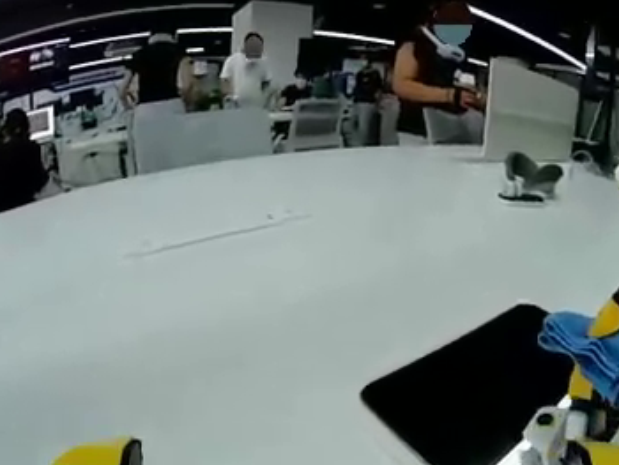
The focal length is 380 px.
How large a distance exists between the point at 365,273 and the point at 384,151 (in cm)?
99.1

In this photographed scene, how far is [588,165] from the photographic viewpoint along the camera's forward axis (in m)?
1.394

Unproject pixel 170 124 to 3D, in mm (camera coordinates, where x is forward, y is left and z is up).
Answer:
(1150, 460, 366)

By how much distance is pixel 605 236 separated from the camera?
22.76 inches

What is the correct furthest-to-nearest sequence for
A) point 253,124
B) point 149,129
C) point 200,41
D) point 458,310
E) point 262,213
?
point 200,41 → point 253,124 → point 149,129 → point 262,213 → point 458,310

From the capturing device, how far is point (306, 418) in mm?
237

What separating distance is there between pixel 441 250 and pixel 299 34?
4860 mm

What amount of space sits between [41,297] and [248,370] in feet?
1.168

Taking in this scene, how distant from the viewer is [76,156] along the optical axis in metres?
2.262

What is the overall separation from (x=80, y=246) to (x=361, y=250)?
1.618ft

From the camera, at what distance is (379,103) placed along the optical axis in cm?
418.5

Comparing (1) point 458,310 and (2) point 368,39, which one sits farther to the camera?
(2) point 368,39

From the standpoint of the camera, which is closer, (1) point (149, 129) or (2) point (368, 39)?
(1) point (149, 129)

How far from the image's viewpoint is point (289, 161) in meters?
1.155

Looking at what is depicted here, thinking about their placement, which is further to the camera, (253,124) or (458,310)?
(253,124)

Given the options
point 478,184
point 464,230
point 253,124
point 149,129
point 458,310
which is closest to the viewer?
point 458,310

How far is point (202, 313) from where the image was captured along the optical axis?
14.68 inches

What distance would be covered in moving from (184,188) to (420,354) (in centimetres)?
74.9

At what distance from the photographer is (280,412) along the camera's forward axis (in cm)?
24.3

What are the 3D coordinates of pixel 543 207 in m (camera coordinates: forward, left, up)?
(0.731, -0.523, 0.075)

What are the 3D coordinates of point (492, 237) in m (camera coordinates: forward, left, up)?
(0.548, -0.289, -0.001)

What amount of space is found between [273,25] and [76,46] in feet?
9.425

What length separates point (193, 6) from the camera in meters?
4.207
